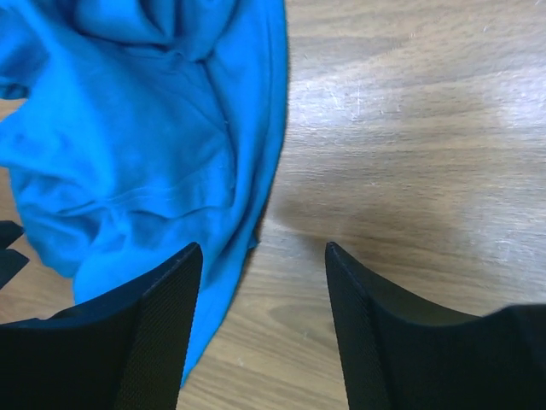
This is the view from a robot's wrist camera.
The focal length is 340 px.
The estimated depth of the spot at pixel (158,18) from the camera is 6 inches.
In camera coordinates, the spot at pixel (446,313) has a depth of 3 inches.
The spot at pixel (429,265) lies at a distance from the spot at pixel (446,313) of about 3 inches.
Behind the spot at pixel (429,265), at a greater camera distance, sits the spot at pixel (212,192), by 1 inch.
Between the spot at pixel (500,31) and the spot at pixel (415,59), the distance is 1 inch.
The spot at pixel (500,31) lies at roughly 5 inches from the camera.
